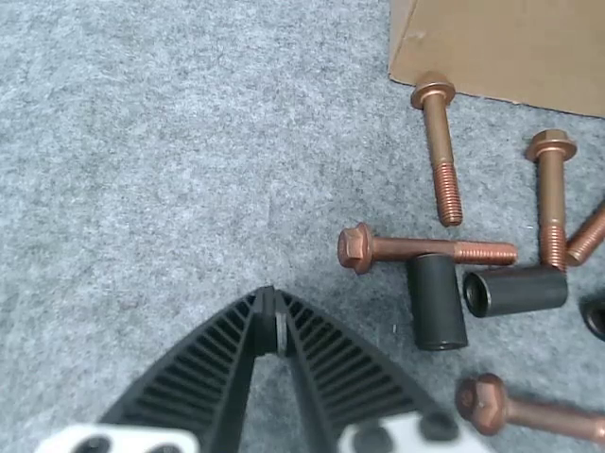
<question>How much distance lies between the sleeve at (437, 300) and the bolt at (425, 249), point to point? (in cm) A rough figure will do.</question>
<answer>2</answer>
<question>Jaw opening for the sleeve at (437, 300)? (in cm) A rough figure will do.</question>
<answer>2</answer>
<question>Length of the sleeve at (437, 300)? (in cm) A rough figure will do.</question>
<answer>4</answer>
